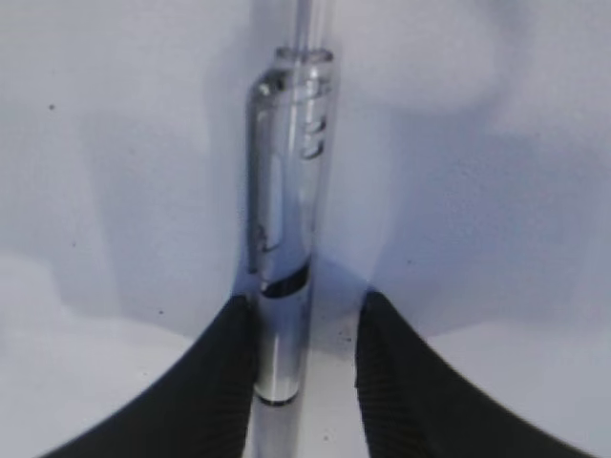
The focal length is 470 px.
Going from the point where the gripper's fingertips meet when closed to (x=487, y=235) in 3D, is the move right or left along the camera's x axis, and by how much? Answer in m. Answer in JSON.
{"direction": "right", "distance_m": 0.043}

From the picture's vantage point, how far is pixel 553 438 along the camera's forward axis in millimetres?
63

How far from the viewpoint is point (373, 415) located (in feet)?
0.327

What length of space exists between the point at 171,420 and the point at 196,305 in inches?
2.10

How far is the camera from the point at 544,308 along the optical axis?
0.118m

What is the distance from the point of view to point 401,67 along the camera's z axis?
0.304 ft

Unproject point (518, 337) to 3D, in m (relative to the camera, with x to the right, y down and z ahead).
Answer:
(0.055, 0.033, 0.122)

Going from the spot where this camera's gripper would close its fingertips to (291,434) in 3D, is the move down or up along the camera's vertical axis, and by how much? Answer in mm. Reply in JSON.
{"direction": "down", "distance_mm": 40}

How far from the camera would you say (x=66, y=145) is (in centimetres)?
10.2

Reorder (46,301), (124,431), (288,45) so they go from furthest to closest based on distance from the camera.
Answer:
(46,301) > (288,45) > (124,431)

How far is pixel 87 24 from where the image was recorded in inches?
3.59

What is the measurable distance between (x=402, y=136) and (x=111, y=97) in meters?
0.061

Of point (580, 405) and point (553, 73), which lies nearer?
point (553, 73)

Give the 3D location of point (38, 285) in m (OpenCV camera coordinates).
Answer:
(-0.068, 0.019, 0.119)

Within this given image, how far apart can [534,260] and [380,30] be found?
0.212 ft

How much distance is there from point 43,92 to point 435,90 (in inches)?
3.16

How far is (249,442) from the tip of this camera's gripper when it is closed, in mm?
47

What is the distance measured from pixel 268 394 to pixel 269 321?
0.024 meters

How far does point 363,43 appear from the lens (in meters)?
0.091

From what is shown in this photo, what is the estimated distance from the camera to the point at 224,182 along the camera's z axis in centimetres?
10.5

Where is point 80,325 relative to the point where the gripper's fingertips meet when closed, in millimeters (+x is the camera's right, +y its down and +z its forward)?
(-59, 5, 4)

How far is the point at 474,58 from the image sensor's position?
0.092 meters

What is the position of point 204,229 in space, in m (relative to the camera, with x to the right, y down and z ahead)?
(-0.024, 0.004, 0.110)

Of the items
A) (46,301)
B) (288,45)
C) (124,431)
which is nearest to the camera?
(124,431)

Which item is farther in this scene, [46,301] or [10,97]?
[46,301]

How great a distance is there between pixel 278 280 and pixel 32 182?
6.0cm
